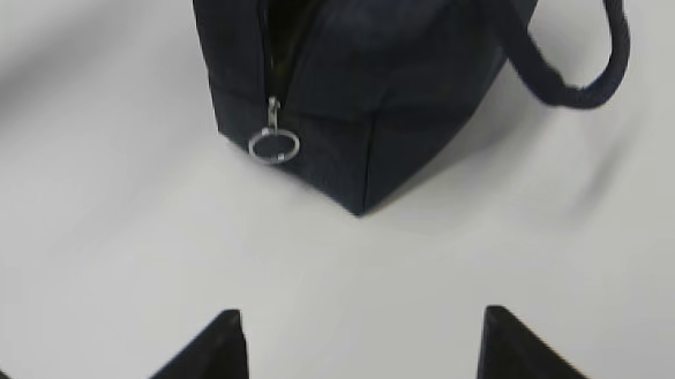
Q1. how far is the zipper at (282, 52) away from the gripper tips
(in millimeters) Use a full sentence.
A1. The gap from the gripper tips to the zipper at (282, 52) is around 205 millimetres.

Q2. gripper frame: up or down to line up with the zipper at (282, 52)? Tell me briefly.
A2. Go up.

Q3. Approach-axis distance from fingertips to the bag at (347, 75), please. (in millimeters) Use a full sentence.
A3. The fingertips would draw even with the bag at (347, 75) after a forward move of 182 millimetres.

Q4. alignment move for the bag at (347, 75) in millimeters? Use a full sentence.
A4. The in-plane displacement between the gripper axis and the bag at (347, 75) amounts to 2 millimetres to the left and 27 millimetres up.

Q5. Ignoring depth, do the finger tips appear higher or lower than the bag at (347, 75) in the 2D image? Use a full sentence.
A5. In the 2D image, the finger tips appear lower than the bag at (347, 75).

